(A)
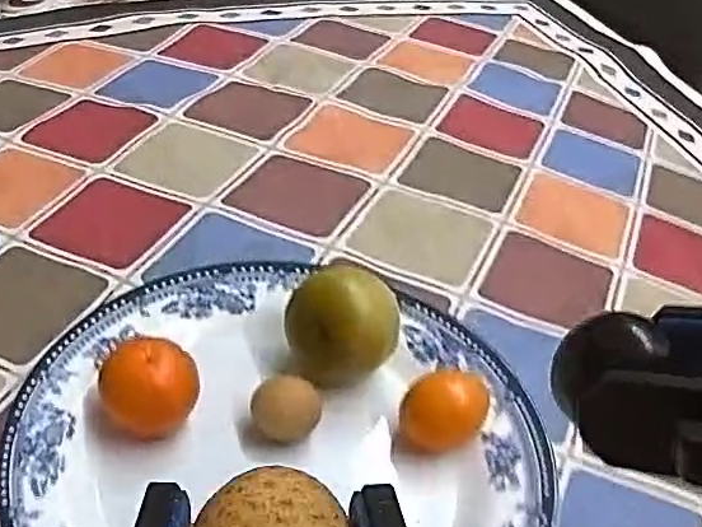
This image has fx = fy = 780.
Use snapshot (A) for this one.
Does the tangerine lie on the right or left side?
Left.
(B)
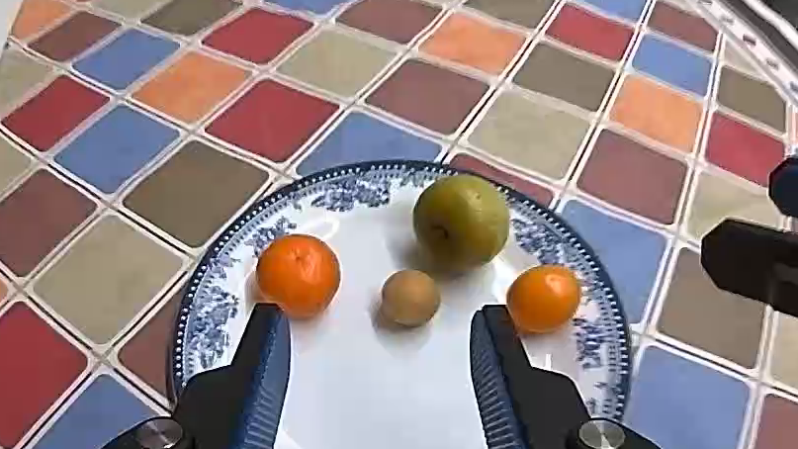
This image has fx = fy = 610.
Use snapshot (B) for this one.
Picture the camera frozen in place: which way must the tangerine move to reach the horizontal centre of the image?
Left.
